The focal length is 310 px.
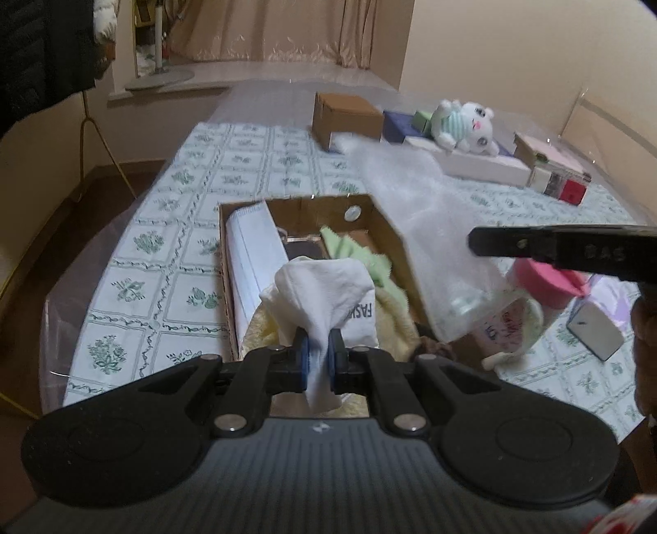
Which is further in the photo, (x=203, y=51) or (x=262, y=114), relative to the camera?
(x=203, y=51)

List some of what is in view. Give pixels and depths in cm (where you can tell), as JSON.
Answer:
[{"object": "green cloth", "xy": [361, 255]}, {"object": "table", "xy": [164, 263], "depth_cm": 35.9}, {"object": "yellow towel", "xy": [394, 321]}, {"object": "white cloth", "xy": [325, 296], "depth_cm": 14.8}, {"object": "cardboard box", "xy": [386, 224]}]

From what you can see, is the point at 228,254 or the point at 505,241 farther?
the point at 228,254

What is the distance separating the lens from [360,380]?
9.9 cm

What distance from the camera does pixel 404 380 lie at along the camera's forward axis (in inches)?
3.30

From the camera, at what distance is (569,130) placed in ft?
4.536

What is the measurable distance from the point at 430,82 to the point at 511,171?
936 mm

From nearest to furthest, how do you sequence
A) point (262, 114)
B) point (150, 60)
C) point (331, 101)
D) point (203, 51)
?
point (331, 101) → point (262, 114) → point (150, 60) → point (203, 51)

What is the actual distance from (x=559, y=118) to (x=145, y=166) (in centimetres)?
256.8

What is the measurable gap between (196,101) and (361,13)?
1.232 meters

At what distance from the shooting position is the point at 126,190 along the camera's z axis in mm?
1359

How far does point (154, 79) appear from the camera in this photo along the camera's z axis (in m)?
1.240

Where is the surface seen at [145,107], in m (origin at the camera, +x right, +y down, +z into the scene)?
(-0.887, -0.771, 1.231)

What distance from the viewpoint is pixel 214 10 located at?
145.6 cm

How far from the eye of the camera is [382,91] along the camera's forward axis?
46.69 inches

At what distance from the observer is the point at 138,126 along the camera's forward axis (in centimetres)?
129.1

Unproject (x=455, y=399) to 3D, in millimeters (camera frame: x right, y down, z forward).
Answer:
(33, 34, 65)

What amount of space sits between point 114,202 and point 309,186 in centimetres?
127.9
